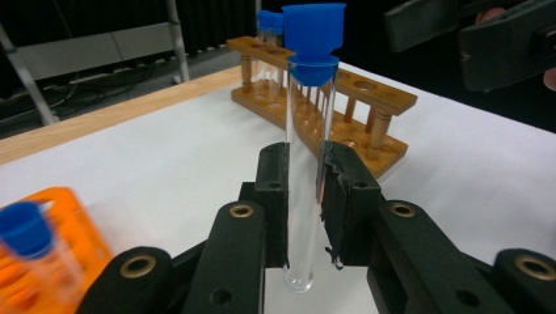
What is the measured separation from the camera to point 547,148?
350mm

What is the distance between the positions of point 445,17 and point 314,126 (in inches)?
6.32

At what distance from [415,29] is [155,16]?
213.0 cm

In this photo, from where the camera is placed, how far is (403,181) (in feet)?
0.963

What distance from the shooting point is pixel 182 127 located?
14.15 inches

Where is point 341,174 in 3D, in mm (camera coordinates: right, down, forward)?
(18, 5, 80)

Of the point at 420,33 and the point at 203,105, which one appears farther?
the point at 203,105

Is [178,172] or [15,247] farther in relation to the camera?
[178,172]

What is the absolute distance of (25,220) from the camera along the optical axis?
10.2 cm

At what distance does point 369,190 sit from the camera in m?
0.073

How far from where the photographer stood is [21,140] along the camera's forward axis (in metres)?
0.362

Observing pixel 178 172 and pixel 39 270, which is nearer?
pixel 39 270

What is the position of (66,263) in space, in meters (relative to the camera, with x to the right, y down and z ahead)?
(-0.092, 0.047, 0.123)

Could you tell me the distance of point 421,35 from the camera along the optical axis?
178 mm

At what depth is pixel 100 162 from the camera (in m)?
0.302

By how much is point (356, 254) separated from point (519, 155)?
14.72 inches

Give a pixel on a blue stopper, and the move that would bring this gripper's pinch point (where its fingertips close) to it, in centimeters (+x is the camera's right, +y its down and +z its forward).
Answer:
(314,33), offset (-0.3, -3.4, -5.0)

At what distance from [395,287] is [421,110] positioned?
15.91 inches
